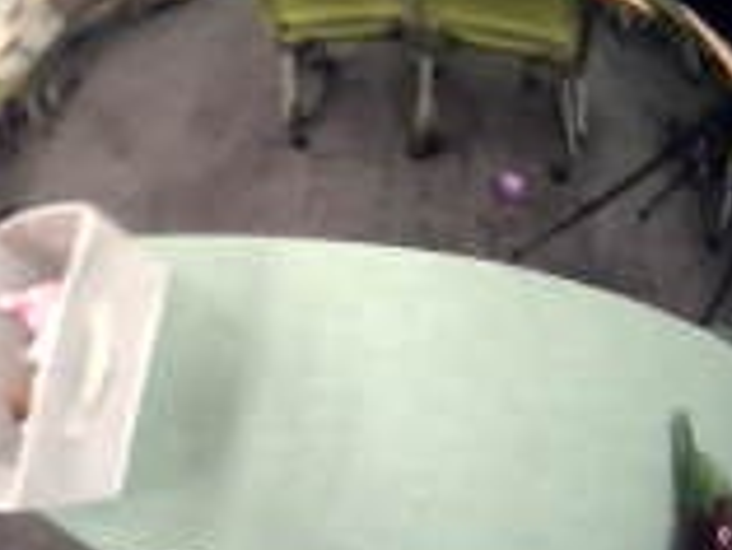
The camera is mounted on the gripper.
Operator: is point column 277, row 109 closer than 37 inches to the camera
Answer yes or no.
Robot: no
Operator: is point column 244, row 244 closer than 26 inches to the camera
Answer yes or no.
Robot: yes
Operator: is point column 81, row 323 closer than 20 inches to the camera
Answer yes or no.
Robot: yes
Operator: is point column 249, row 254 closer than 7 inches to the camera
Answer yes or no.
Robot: no
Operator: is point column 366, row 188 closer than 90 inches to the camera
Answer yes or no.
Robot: yes
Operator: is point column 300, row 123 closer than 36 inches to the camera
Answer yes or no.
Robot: no
